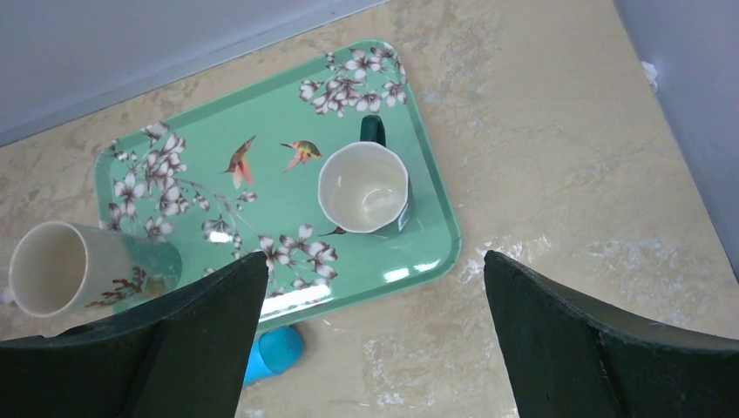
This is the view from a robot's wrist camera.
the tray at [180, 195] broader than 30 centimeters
yes

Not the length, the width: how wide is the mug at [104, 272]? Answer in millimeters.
approximately 83 millimeters

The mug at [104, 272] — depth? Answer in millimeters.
approximately 368 millimeters

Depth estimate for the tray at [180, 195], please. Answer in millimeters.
approximately 502 millimeters

